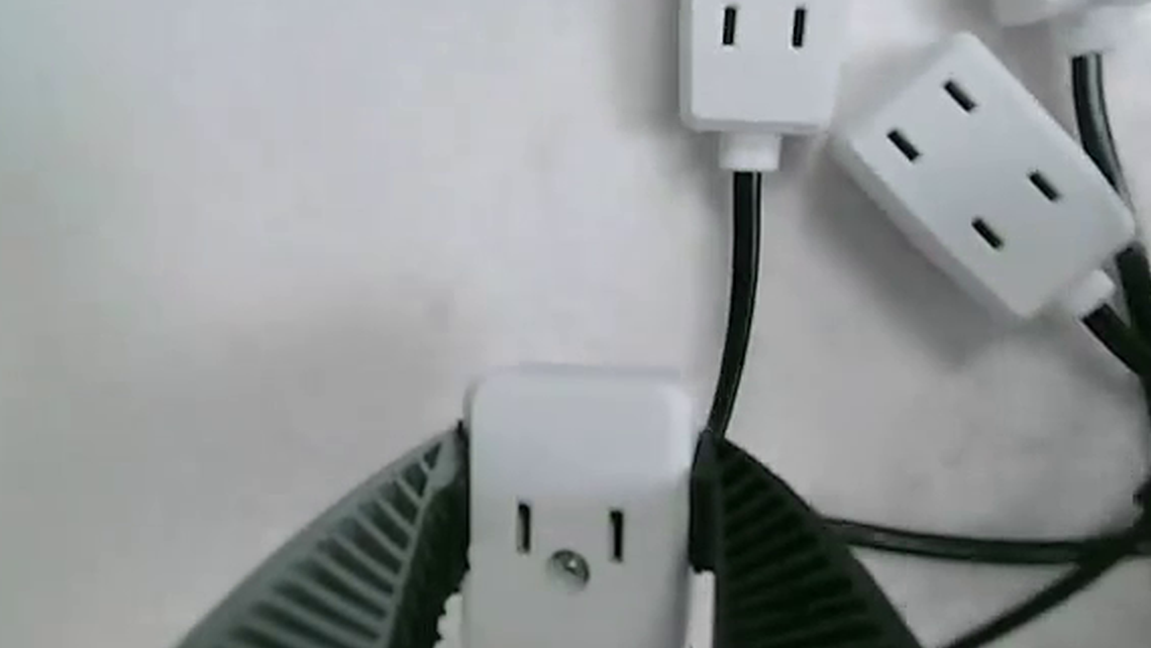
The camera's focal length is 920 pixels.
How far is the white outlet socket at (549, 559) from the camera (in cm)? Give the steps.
Real size ≈ 2.9 cm
Opposite edges: (469, 556), (689, 566)
Size in pixels = √((689 − 469)² + (566 − 556)²) = 220 px
Distance = focal length × real size / size in pixels = 920 × 2.9 / 220 = 12.1 cm
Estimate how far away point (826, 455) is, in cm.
17.6
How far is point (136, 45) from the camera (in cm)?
17.0
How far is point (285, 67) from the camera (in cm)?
16.8
